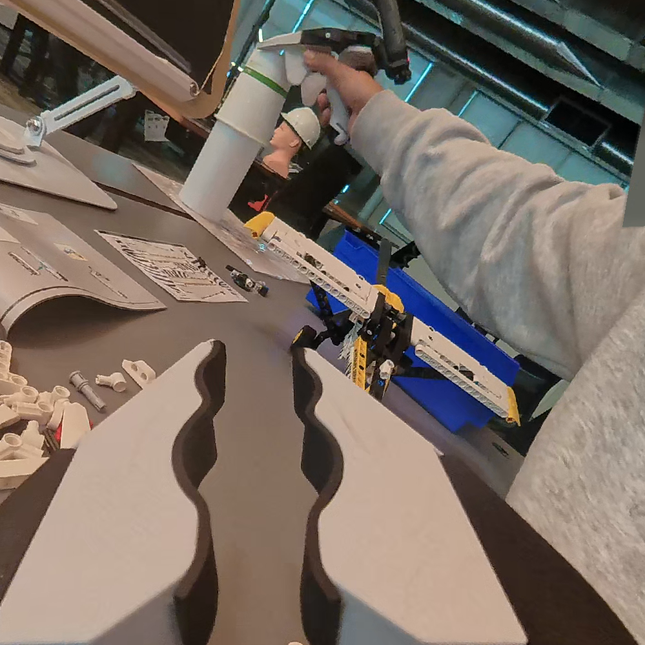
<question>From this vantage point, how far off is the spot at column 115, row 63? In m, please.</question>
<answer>That's 0.437 metres.</answer>
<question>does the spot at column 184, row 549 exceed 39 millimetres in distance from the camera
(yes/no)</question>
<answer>Yes.</answer>
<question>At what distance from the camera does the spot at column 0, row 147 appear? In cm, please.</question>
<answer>Roughly 45.8 centimetres.</answer>
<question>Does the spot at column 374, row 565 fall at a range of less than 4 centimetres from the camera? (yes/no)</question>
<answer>No.</answer>
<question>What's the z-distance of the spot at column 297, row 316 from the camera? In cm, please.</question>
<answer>Approximately 65.8 centimetres.</answer>
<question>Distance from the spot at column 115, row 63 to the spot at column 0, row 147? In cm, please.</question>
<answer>Estimated: 12.9 centimetres.</answer>
